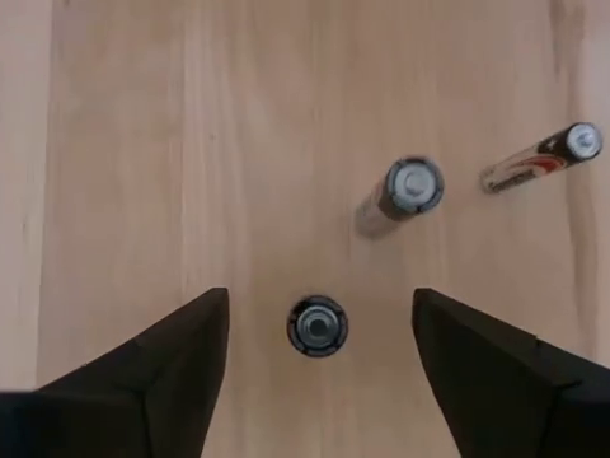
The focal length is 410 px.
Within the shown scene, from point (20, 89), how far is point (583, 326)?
0.23m

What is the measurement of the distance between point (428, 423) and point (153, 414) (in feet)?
0.38

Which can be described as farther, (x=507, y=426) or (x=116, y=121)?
(x=116, y=121)

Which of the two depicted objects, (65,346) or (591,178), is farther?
(591,178)

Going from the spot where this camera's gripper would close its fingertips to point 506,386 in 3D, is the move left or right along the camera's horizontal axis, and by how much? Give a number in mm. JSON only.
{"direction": "right", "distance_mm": 28}

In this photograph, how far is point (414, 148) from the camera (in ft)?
0.52

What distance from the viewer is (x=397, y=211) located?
0.349 ft

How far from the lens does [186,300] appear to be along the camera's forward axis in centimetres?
14.6

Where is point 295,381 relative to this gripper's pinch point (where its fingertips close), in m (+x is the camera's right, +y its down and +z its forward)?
(-0.010, 0.033, 0.035)

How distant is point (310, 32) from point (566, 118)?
0.11 metres

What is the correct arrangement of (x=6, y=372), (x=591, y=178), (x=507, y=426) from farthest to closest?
1. (x=591, y=178)
2. (x=6, y=372)
3. (x=507, y=426)

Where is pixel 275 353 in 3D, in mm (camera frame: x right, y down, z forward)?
(-11, 44, 146)

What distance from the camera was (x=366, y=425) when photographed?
14.4cm

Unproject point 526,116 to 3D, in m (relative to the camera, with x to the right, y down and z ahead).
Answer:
(0.088, -0.044, 0.164)

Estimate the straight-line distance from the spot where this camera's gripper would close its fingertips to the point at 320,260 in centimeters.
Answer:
4.3

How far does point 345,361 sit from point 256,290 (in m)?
0.04

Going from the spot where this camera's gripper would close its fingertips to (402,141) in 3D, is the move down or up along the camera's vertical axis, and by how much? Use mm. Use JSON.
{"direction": "up", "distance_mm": 54}

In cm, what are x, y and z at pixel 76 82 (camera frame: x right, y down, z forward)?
(-8.8, -5.7, 15.5)

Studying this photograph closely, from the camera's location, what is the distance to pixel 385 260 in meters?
0.15

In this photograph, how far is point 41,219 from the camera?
147mm

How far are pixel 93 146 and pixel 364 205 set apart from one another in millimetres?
103

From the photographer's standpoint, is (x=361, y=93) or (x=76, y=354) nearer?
(x=76, y=354)

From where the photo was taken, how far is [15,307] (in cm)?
14.2

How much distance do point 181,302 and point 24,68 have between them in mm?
109

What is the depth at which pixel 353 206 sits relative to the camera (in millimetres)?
155

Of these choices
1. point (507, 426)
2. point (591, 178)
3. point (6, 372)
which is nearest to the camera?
point (507, 426)

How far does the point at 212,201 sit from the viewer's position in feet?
0.50
